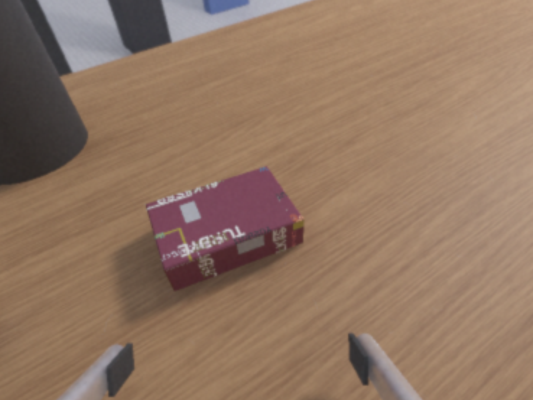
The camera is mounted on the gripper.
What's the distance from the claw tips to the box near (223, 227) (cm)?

7 cm

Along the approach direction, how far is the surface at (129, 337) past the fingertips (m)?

0.03 m

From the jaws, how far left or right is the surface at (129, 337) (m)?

left by 0.06 m

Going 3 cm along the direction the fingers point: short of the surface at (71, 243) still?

yes

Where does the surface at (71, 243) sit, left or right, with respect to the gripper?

left

